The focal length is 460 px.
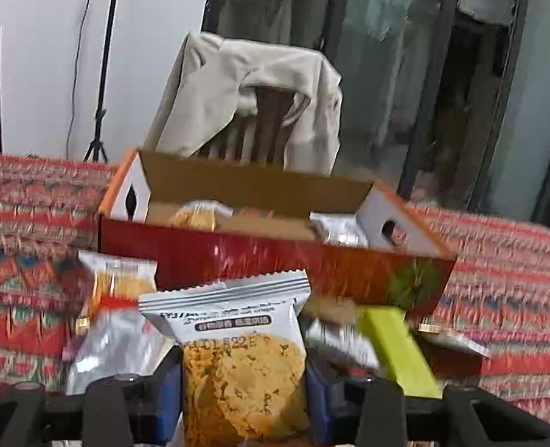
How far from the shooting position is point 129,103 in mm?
1758

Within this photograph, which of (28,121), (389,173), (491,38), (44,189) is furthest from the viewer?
(491,38)

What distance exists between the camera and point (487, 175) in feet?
7.904

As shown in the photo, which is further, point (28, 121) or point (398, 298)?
point (28, 121)

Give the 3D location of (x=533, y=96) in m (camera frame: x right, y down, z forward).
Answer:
(1.486, -0.738, 2.232)

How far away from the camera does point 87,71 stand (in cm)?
161.8

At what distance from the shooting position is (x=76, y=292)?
0.349 meters

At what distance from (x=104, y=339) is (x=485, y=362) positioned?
0.324 meters

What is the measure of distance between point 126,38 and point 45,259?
1.531m

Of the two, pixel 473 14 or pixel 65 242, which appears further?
pixel 473 14

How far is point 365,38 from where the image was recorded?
2.334 metres

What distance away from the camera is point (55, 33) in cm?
134.8

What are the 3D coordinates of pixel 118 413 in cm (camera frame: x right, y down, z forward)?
(-3.0, 3.7, 7.9)

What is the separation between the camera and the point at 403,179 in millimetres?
2295

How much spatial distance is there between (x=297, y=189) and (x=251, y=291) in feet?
1.438

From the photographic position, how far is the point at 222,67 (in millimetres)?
1249

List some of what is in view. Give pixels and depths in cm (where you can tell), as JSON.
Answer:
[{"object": "red cardboard box", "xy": [250, 261], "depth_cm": 36.9}, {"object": "clear cookie packet", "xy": [241, 328]}]

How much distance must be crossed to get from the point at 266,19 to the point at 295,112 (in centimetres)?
94.8
